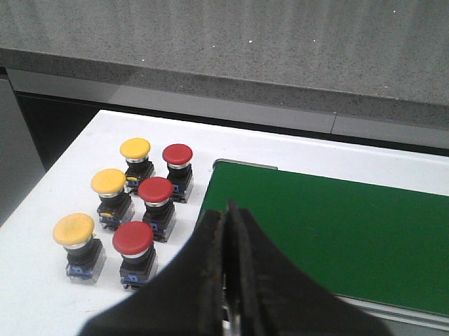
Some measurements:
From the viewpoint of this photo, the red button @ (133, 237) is 0.336 m away.
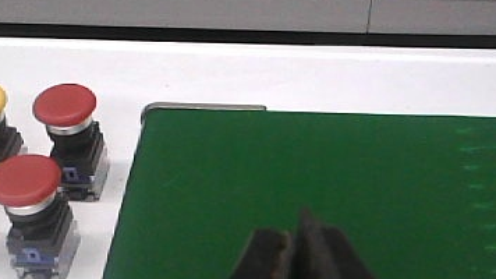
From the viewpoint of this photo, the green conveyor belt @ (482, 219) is 0.375 m away.
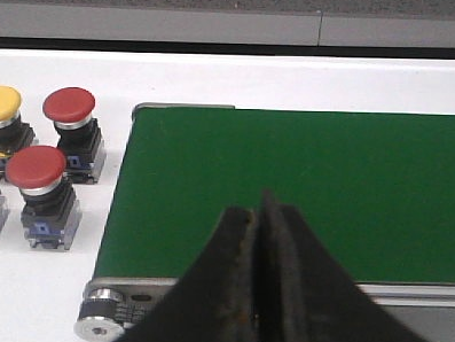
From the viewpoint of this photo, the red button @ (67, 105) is 0.432 m away.
